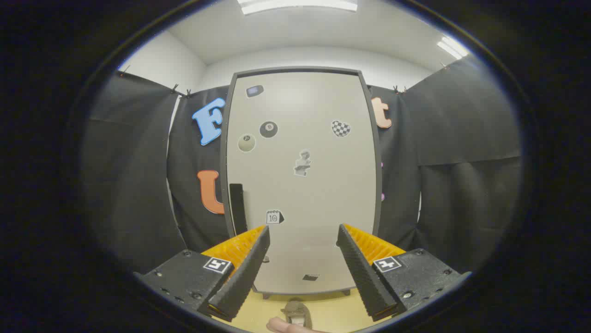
Input: Tell me how far into the scene the tall pale shoe cabinet sits, measured from the camera. Answer in a sentence.
Output: Relative to the camera, the tall pale shoe cabinet sits at a depth of 30.8 cm.
Input: depth of the point at column 362, row 275
Answer in a sentence.
Output: The estimated depth of the point at column 362, row 275 from the camera is 6.7 cm.
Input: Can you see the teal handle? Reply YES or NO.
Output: NO
Input: Find a black vertical handle. Give the pixel, then the depth in cm.
Output: column 238, row 208, 29.3 cm
